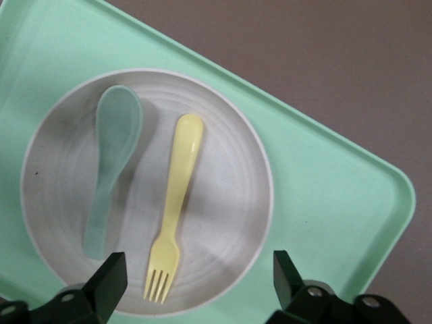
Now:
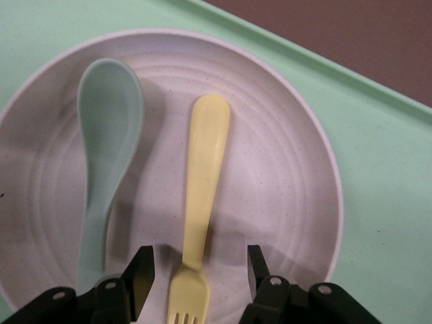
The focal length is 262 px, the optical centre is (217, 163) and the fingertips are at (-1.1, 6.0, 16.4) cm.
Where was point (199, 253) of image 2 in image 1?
[174, 227]
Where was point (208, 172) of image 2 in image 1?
[185, 169]
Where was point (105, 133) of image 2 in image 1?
[114, 136]
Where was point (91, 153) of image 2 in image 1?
[102, 149]
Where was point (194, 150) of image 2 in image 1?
[175, 153]
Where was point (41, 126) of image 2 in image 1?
[68, 127]
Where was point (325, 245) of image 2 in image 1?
[261, 226]
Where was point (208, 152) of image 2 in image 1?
[185, 155]
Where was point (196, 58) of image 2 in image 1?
[182, 88]
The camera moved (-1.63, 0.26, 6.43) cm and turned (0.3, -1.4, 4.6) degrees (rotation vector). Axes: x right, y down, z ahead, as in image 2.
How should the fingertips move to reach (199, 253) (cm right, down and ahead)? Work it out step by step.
Same point in image 1: (174, 227)
Lens distortion: small
With the camera's turn undone = (174, 227) rotated by (-0.3, 1.4, -4.6) degrees = (186, 231)
Shift in y = 231 - 253 = -22 px
Pixels from centre = 231 - 163 = 68 px
Depth = (focal length * move down - pixels from centre * move ahead) / shift = (262 * 0.26 - 68 * 6.43) / (-22) = (68.12 - 437.24) / (-22) = -369.12 / (-22) = 16.8 cm
Right of the camera = (x - centre x) * depth / focal length = (199 - 217) * 16.8 / 262 = -1.2 cm
Down from the camera = (y - centre y) * depth / focal length = (253 - 163) * 16.8 / 262 = 5.8 cm
Offset = (right, down, depth) - fingertips = (-1.2, 5.8, 16.8) - (-1.1, 6.0, 16.4) = (-0.1, -0.2, 0.4) cm
If I closed now, would that point be between the fingertips? yes
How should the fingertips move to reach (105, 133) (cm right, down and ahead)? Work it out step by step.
Same point in image 1: (114, 136)
Lens distortion: small, but there's too little parallax to triangulate reliably
Depth: about 14.8 cm
Right of the camera = (x - centre x) * depth / focal length = (105 - 217) * 14.8 / 262 = -6.3 cm
Down from the camera = (y - centre y) * depth / focal length = (133 - 163) * 14.8 / 262 = -1.7 cm
Offset = (right, down, depth) - fingertips = (-6.3, -1.7, 14.8) - (-1.1, 6.0, 16.4) = (-5.2, -7.7, -1.6) cm
If I closed now, would that point be between the fingertips? no
